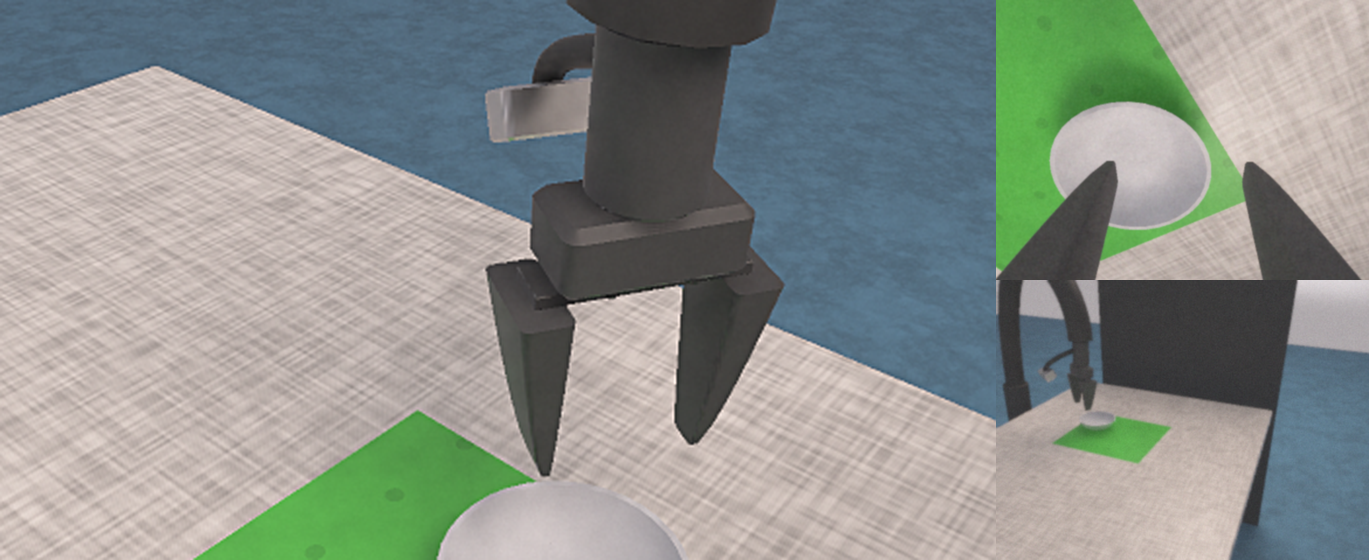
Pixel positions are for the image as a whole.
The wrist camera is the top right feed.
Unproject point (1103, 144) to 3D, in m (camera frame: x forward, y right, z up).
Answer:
(0.196, -0.059, -0.003)

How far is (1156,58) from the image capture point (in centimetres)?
16.5

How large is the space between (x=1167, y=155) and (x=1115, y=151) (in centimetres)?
4.0

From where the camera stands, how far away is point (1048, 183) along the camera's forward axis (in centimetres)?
22.2

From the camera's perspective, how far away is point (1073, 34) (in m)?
0.156

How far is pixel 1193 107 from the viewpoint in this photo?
18.5 centimetres

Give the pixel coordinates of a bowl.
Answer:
(1142, 159)

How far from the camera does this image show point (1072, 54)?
0.536 feet

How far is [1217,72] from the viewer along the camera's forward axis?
0.171m

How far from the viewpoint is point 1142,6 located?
0.149 metres

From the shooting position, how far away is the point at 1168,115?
15.6 centimetres

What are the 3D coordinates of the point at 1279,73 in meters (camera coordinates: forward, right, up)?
(0.172, 0.065, 0.045)
